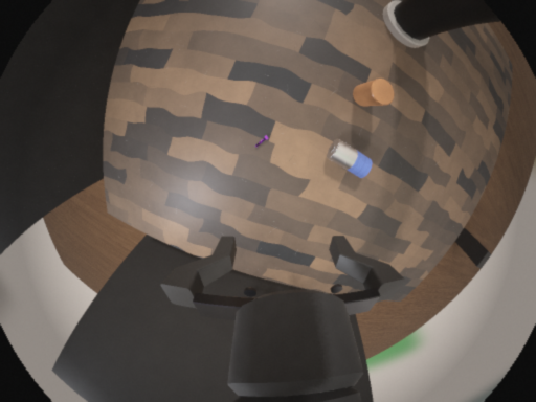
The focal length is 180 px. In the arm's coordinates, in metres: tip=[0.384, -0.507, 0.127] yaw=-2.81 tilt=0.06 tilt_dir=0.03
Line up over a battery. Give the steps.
Battery: pixel (349, 158)
Spot straight below the gripper: (282, 168)
Offset right in the picture ≈ 0.089 m
Offset up in the picture ≈ 0.029 m
Picture right, in the arm's axes = (cos(yaw), sin(yaw)) = (cos(-2.81), sin(-2.81)) = (-0.946, -0.326)
Picture up, in the arm's axes = (-sin(yaw), cos(yaw)) = (0.326, -0.946)
Move = offset right · picture right + offset up · picture up = 0.089 · (-0.946, -0.326) + 0.029 · (0.326, -0.946) = (-0.075, -0.056) m
Target = tip + move = (0.384, -0.507) + (-0.075, -0.056) = (0.309, -0.563) m
Distance to move = √((-0.075)² + (-0.056)²) = 0.094 m
Lined up already (within 0.02 m)? 0.094 ≥ 0.02, so no
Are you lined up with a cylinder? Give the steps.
Cylinder: pixel (374, 93)
Spot straight below the gripper: (282, 168)
Offset right in the picture ≈ 0.104 m
Offset up in the picture ≈ 0.119 m
Picture right, in the arm's axes = (cos(yaw), sin(yaw)) = (cos(-2.81), sin(-2.81)) = (-0.946, -0.326)
Picture up, in the arm's axes = (-sin(yaw), cos(yaw)) = (0.326, -0.946)
Move = offset right · picture right + offset up · picture up = 0.104 · (-0.946, -0.326) + 0.119 · (0.326, -0.946) = (-0.060, -0.146) m
Target = tip + move = (0.384, -0.507) + (-0.060, -0.146) = (0.324, -0.653) m
Distance to move = √((-0.060)² + (-0.146)²) = 0.158 m
Lined up (within 0.02 m)? 0.158 ≥ 0.02, so no
